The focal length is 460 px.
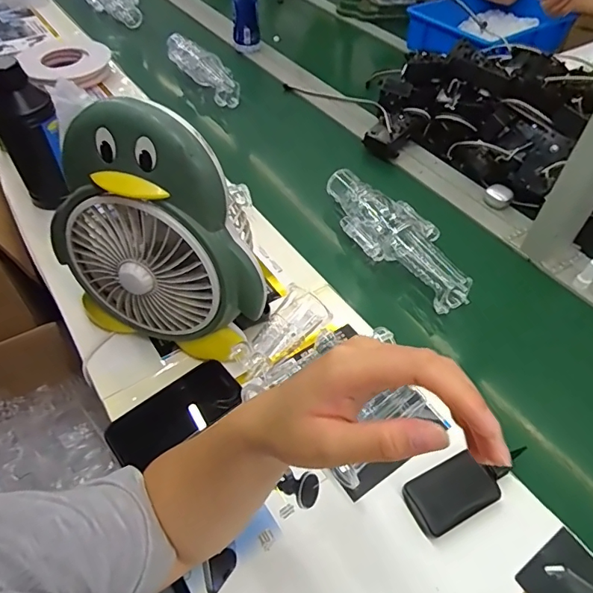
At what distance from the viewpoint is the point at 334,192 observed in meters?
0.775

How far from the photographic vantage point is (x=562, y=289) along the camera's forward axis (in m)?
0.760

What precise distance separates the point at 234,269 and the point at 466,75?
65.3cm

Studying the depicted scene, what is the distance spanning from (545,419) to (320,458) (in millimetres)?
765

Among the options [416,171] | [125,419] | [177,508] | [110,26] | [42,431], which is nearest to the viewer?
[177,508]

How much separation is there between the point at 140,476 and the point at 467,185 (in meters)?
0.721

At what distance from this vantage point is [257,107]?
3.823 ft

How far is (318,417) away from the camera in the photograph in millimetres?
225

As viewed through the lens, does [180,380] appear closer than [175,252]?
No

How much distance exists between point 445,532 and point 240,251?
0.347 m

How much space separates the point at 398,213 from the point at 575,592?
0.490m

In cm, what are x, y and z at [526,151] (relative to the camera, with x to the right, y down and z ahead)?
(40.4, -25.5, 80.6)

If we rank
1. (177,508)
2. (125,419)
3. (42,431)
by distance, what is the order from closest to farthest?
1. (177,508)
2. (125,419)
3. (42,431)

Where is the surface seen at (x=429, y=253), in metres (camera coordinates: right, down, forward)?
(0.198, -0.064, 0.687)

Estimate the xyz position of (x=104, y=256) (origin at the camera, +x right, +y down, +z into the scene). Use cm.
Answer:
(-21.1, -4.4, 50.5)

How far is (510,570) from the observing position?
0.435m

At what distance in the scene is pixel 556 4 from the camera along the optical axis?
1.123m

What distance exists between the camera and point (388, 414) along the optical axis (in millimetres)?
501

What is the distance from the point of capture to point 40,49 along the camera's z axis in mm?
1105

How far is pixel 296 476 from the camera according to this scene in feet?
1.612

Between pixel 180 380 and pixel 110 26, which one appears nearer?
pixel 180 380

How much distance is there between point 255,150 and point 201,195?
75.9 centimetres

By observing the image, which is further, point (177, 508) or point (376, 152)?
point (376, 152)
